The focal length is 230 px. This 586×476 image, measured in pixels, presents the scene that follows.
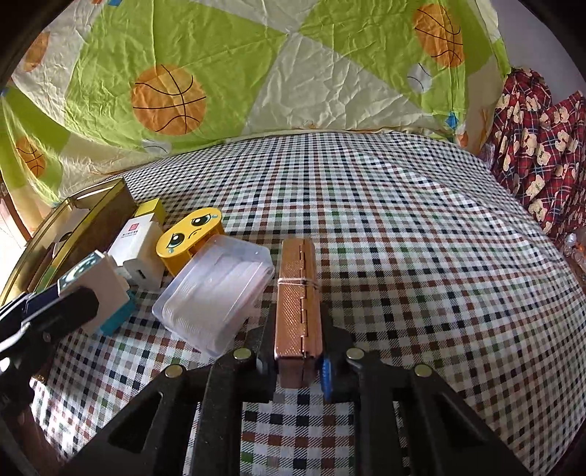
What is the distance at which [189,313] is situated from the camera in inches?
4.81

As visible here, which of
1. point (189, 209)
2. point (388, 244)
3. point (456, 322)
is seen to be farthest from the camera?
point (189, 209)

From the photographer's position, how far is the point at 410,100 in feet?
1.069

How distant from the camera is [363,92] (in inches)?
12.69

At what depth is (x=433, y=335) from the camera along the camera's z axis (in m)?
0.117

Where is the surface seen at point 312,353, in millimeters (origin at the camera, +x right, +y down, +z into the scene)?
(6, 38, 78)

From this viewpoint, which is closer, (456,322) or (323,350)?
(323,350)

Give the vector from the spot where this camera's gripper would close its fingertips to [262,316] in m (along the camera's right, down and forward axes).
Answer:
(-0.022, 0.005, 0.011)

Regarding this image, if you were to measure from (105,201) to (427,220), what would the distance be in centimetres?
36.5

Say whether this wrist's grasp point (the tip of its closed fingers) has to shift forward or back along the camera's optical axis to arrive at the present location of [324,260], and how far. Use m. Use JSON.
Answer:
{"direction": "forward", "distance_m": 0.040}

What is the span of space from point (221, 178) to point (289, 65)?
0.233m

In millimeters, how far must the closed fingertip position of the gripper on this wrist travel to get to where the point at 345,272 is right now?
51

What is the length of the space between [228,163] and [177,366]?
1.050 feet

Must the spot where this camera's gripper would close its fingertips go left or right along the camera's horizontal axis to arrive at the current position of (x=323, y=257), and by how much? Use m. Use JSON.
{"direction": "right", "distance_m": 0.020}

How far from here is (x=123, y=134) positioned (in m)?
0.318

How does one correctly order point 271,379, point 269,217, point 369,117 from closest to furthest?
point 271,379
point 269,217
point 369,117

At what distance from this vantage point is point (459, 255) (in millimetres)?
161

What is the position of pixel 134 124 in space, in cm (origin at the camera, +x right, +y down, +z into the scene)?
(-31.8, -25.2, 30.5)

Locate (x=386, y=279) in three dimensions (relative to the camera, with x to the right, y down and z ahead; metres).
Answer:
(0.065, 0.020, 0.152)

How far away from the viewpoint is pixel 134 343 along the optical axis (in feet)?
0.406

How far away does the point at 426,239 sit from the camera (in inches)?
6.98

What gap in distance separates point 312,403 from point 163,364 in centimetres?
9.6

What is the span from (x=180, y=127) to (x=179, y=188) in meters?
0.157

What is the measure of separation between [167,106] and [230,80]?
0.413 ft

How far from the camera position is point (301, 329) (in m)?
0.085

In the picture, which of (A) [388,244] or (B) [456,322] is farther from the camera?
(A) [388,244]
